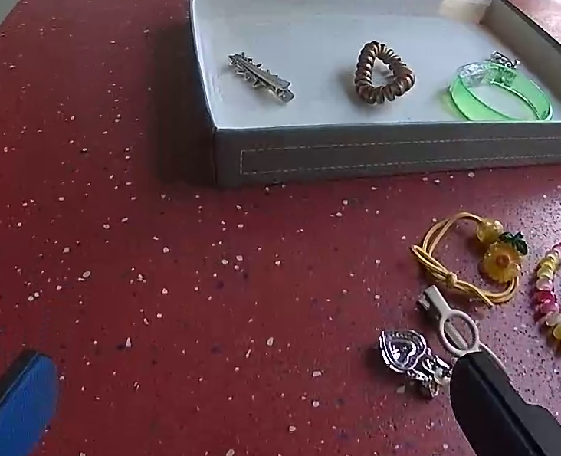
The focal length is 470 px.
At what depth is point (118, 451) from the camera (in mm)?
148

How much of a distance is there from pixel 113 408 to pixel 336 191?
0.147 m

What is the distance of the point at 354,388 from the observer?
0.559ft

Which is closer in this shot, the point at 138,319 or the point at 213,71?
the point at 138,319

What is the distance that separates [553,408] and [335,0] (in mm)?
346

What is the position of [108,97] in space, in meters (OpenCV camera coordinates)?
(-0.111, -0.085, 0.284)

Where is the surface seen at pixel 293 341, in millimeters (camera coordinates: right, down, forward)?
(5, 45, 183)

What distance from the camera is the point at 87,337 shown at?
0.578 ft

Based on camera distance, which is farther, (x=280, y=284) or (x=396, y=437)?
(x=280, y=284)

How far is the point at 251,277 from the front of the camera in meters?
0.201

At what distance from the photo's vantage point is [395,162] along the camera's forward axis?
0.787 feet

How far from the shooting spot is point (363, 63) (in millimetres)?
289

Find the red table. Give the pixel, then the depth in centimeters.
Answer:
(109, 247), 20.7 centimeters

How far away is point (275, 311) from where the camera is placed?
191mm

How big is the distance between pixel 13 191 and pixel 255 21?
233 mm

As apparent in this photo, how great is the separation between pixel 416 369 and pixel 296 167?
0.111 meters

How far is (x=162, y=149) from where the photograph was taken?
0.253 m
